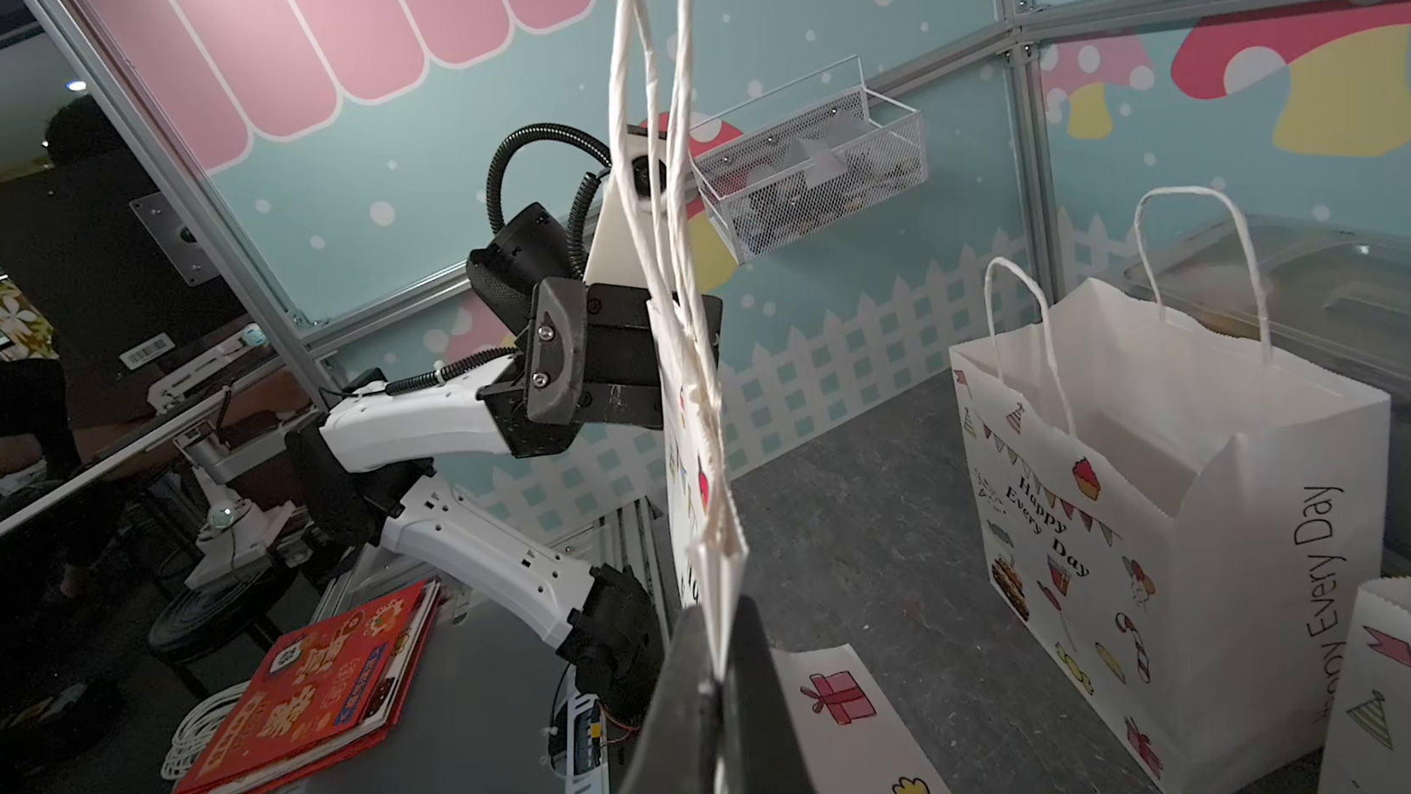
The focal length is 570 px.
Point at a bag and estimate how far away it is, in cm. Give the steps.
Position in the image: (1198, 418)
Edges: (1017, 613), (1322, 368)
Apparent size = sqrt((1322 - 1017)^2 + (613 - 368)^2) = 391 px
Actual size ≈ 30.8 cm
Distance = focal length * actual size / apparent size = 570 * 30.8 / 391 = 44.9 cm
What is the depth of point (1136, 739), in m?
0.422
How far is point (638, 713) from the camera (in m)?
0.590
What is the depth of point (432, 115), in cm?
67.9
